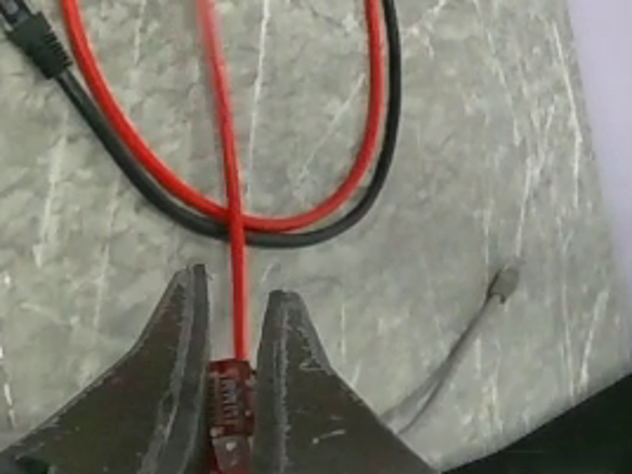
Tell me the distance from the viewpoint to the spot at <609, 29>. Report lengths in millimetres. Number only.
806

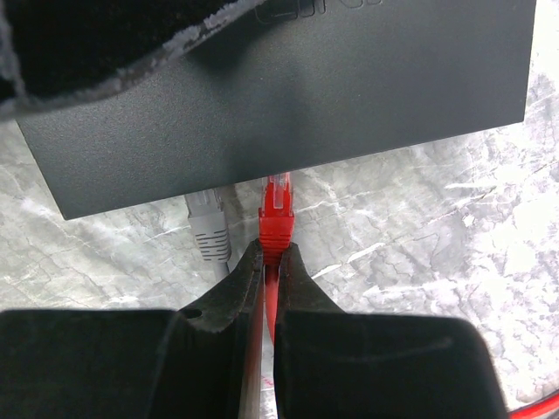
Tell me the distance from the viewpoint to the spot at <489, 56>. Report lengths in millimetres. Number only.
109

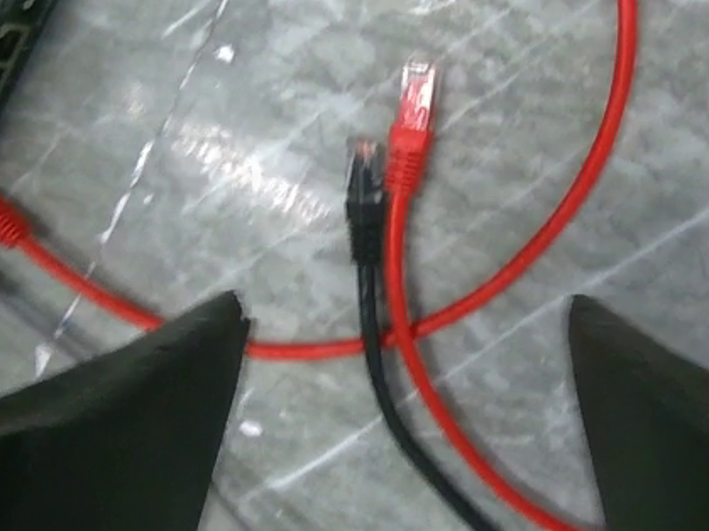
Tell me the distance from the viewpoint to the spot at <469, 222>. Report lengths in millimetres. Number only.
230

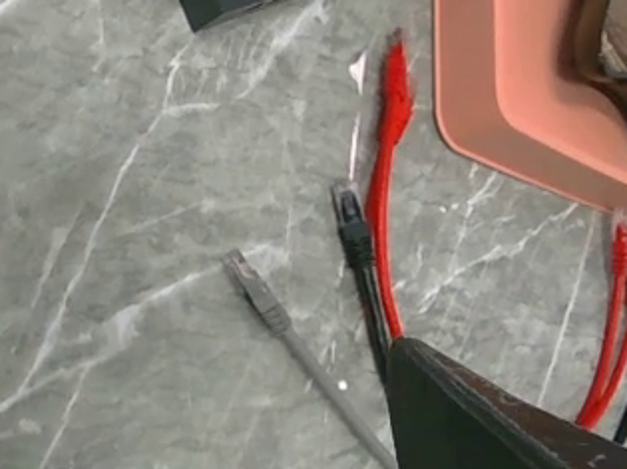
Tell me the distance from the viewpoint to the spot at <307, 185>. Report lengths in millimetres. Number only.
382

